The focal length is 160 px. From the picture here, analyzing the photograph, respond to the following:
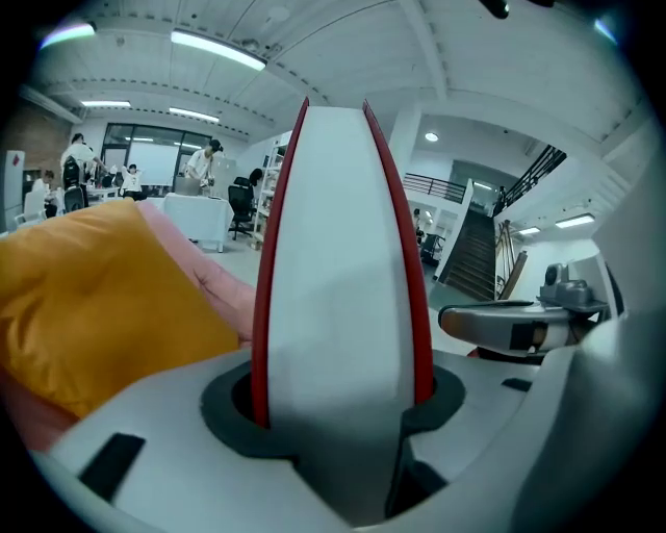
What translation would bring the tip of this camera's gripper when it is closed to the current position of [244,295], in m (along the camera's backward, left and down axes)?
(-0.370, 0.305, 0.046)

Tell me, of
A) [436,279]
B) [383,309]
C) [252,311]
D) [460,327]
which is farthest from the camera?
[436,279]

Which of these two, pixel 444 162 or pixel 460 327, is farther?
pixel 444 162

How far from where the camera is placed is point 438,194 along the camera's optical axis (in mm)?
5942

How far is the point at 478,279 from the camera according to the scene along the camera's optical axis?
2.829m

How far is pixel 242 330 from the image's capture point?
451mm

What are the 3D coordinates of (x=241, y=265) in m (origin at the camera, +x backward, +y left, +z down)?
(-1.911, 1.203, 0.006)

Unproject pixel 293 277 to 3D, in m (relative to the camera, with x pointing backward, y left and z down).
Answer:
(-0.062, 0.016, 0.005)

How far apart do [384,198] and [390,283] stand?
0.124 feet

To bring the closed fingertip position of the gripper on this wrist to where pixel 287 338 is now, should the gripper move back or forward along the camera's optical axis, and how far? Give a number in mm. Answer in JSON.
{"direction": "back", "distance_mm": 53}

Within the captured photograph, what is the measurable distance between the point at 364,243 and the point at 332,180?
3.5 centimetres

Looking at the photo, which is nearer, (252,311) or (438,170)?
(252,311)

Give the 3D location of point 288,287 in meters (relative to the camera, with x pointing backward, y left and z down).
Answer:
(-0.061, 0.018, 0.009)

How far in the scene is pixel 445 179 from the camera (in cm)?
566.4

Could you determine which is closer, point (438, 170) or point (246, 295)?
point (246, 295)

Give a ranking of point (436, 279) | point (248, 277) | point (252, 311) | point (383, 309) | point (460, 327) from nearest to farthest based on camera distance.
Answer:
point (383, 309)
point (460, 327)
point (252, 311)
point (248, 277)
point (436, 279)

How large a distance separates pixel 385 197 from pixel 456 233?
3.920 m

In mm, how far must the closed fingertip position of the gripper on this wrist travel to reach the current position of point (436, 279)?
3695

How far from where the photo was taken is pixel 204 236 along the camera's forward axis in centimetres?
176.5

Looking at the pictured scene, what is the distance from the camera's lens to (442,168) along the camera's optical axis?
5.616 m

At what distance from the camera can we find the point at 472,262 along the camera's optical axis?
10.272 ft

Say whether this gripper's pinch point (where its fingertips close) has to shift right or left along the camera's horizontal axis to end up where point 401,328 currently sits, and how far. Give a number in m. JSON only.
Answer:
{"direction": "right", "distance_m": 0.018}

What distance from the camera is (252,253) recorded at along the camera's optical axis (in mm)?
2349

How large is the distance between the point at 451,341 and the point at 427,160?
25.959 ft

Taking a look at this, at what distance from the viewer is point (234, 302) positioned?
0.448m

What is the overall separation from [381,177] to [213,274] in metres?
0.552

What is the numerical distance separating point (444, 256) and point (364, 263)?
381.6 centimetres
